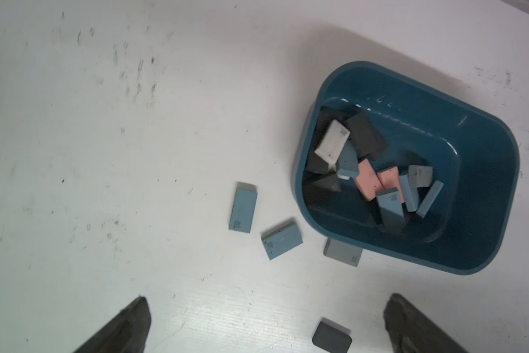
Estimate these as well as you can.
- In the eye-in-hand camera, how far vertically is the black eraser seen at column 333, row 340 from the gripper's approach line? Use a full sentence.
- Aligning the fingers with the black eraser seen at column 333, row 340, as seen in the wrist camera, takes a vertical move of 21.4 cm down.
- my fingertips and the light blue eraser seen at column 436, row 187: how far apart? Use a full sentence.
- Measured from the fingertips, the light blue eraser seen at column 436, row 187 is 29.0 cm away.
- For alignment with the black eraser seen at column 333, row 340, is a left correction of the hand required?
- No
- Find the depth of the black eraser seen at column 333, row 340. Use a full sentence.
- The estimated depth of the black eraser seen at column 333, row 340 from the camera is 29.1 cm.
